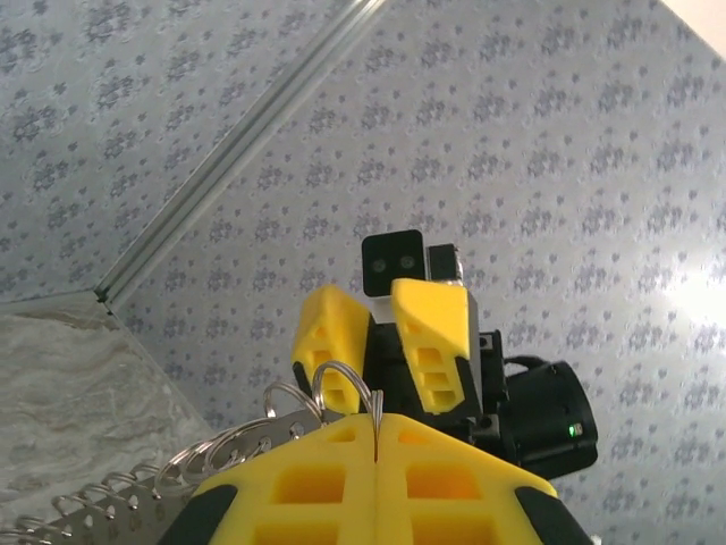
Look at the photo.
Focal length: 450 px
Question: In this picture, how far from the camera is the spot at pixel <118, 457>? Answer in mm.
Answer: ~590 mm

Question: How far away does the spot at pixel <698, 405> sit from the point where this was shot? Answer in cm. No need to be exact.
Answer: ~65 cm

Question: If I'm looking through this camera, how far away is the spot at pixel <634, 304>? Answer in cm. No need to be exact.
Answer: ~65 cm

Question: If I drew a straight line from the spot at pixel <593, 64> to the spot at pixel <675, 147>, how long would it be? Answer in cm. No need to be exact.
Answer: ~16 cm

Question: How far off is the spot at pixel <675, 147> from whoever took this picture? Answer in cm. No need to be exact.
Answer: ~62 cm

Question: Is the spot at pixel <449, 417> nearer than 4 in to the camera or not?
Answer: no

